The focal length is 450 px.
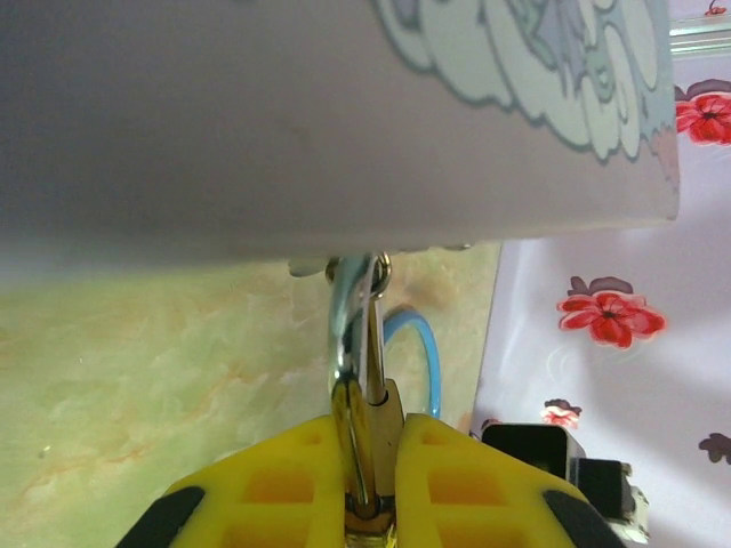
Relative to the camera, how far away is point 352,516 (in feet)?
0.234

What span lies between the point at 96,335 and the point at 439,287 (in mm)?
283

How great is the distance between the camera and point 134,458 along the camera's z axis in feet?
0.434

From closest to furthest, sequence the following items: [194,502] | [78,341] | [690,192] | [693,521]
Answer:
[194,502], [78,341], [693,521], [690,192]

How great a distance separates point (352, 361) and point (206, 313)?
93 mm

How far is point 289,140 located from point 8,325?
0.099m

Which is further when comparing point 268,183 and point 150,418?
point 150,418

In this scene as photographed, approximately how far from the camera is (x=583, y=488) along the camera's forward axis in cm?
18.8

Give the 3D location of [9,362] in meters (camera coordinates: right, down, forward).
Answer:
(-0.081, 0.020, 0.101)

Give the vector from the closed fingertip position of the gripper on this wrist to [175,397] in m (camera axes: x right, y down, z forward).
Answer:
(-0.062, 0.010, 0.048)

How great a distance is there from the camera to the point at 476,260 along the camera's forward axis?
0.471 metres

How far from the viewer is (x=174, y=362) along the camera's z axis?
5.57 inches

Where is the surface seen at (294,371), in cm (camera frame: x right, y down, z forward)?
(-3.2, 4.4, 20.0)

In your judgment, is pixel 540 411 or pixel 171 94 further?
pixel 540 411

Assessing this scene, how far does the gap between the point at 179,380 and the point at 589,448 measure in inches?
21.82

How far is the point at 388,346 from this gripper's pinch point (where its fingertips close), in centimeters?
19.5

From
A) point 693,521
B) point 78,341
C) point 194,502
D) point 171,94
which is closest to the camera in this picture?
point 171,94

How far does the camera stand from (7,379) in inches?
3.97

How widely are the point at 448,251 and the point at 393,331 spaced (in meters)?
0.126

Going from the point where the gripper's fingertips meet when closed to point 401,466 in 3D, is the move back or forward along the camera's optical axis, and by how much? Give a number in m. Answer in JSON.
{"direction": "back", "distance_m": 0.022}

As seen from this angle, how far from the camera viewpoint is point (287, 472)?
0.231ft

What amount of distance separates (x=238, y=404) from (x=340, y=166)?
0.491 ft

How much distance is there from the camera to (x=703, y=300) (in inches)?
20.65

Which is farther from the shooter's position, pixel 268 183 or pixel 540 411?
pixel 540 411

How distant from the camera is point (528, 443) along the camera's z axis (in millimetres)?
201

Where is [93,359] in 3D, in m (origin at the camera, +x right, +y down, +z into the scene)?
(-0.072, 0.023, 0.118)

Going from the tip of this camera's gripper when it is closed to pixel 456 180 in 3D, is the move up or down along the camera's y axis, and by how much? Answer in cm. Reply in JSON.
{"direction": "up", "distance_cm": 4.0}
